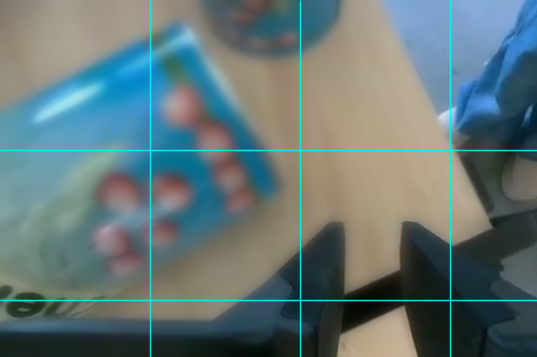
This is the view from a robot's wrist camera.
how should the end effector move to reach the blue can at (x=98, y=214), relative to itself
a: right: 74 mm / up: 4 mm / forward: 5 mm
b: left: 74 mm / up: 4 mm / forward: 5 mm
b
